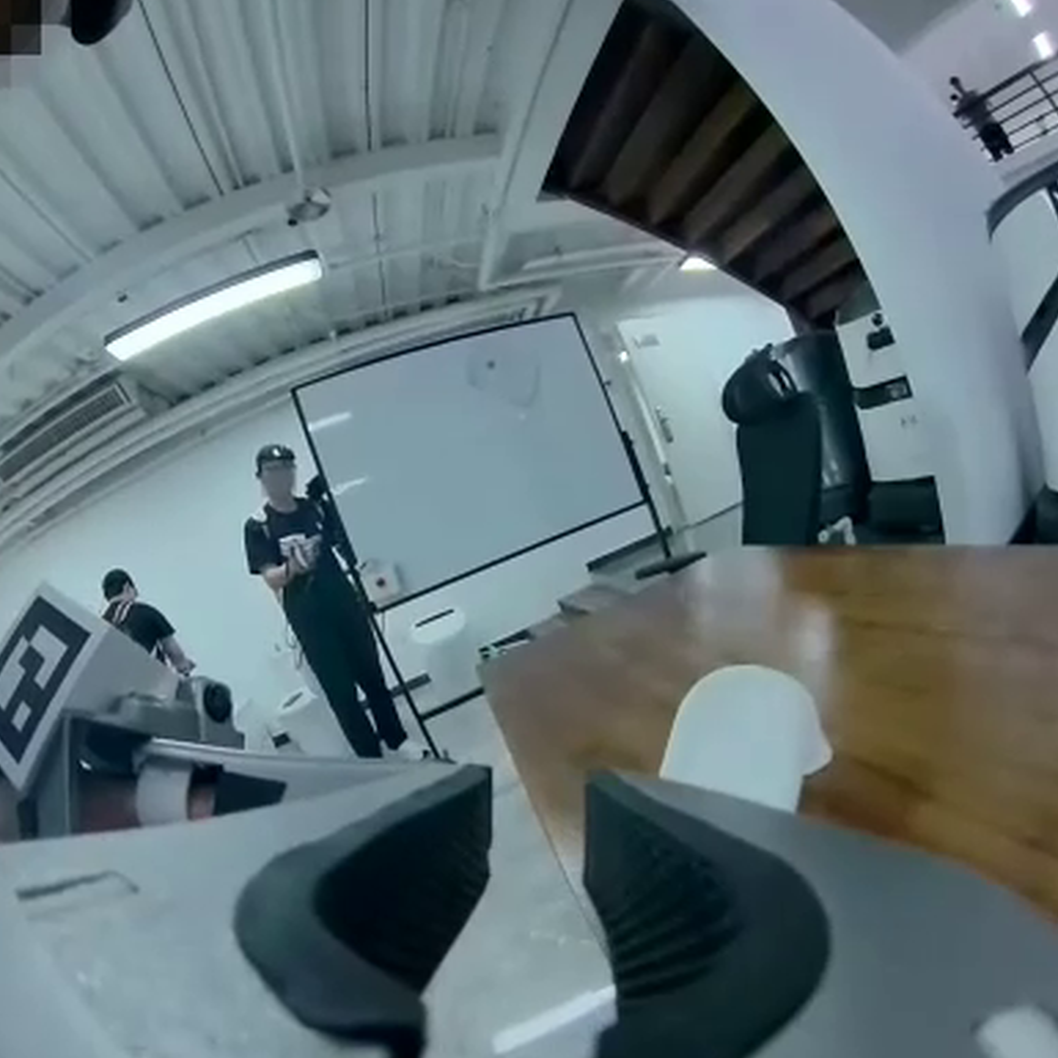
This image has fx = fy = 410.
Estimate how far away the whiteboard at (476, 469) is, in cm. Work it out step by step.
Physical span ≈ 90.4 cm
Edges: (429, 343), (509, 557)
Span in the image = √((509 − 429)² + (557 − 343)²) = 228 px
Depth = focal length × physical span ÷ span in the image = 410 × 90.4 ÷ 228 = 162.6 cm
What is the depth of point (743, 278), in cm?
237.1
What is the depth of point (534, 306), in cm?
318.0
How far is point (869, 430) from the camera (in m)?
1.516
